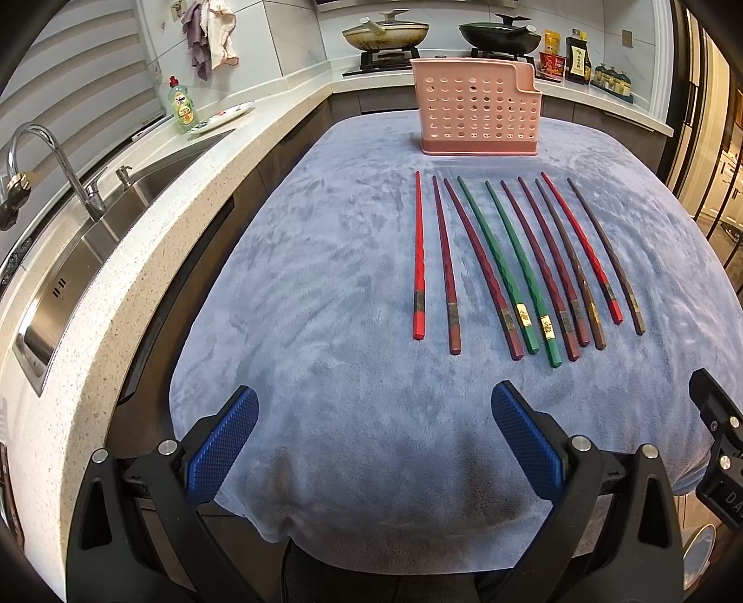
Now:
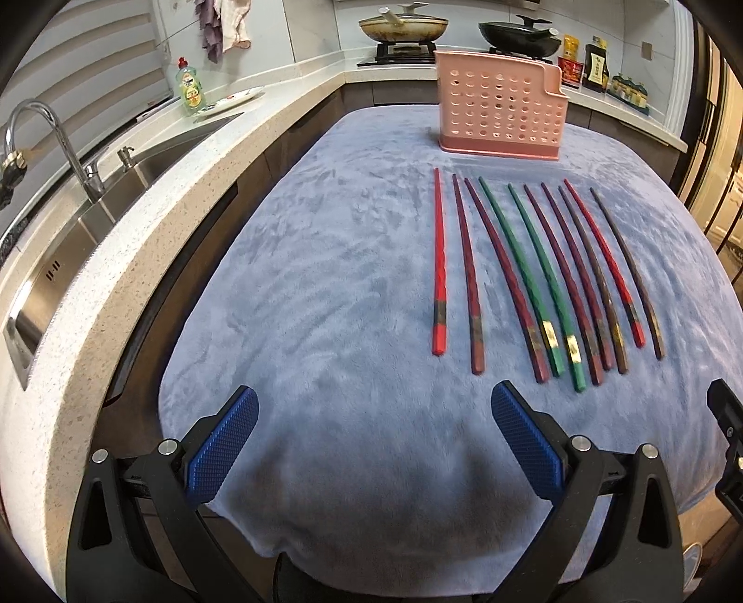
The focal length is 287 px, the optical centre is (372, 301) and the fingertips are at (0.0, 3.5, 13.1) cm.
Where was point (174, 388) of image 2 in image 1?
[183, 385]
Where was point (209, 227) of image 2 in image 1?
[209, 239]
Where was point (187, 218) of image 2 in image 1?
[189, 231]
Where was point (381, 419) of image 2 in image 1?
[369, 398]
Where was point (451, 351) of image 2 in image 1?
[430, 336]
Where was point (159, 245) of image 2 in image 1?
[165, 256]
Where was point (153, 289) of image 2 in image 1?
[161, 297]
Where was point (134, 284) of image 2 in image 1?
[144, 292]
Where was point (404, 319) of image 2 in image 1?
[388, 309]
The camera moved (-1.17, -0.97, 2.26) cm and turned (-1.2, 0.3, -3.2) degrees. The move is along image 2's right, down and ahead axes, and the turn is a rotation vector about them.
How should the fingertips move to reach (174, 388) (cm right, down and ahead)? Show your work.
In image 1: (183, 385)
Lens distortion: too large to triangulate
Depth ≈ 18.0 cm
Right of the camera ≈ -15.8 cm
Down from the camera ≈ 6.9 cm
From the fingertips = (right, down, depth) − fingertips = (-15.8, 6.9, 18.0) − (0.0, 3.5, 13.1) = (-15.8, 3.4, 4.9) cm
Would closing now pinch that exact spot? no
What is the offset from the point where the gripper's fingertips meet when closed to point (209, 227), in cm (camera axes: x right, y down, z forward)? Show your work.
In image 1: (209, 239)
Lens distortion: too large to triangulate
Depth ≈ 27.3 cm
Right of the camera ≈ -18.1 cm
Down from the camera ≈ -8.1 cm
From the fingertips = (right, down, depth) − fingertips = (-18.1, -8.1, 27.3) − (0.0, 3.5, 13.1) = (-18.1, -11.6, 14.2) cm
Would closing now pinch that exact spot? no
